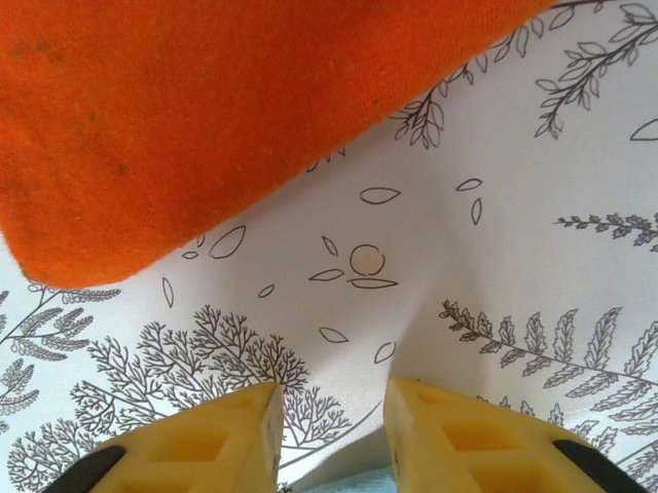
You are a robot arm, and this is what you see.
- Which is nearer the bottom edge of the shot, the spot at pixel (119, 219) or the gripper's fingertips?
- The gripper's fingertips.
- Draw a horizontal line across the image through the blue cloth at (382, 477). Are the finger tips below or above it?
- Above.
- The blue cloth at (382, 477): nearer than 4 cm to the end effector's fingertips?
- Yes.
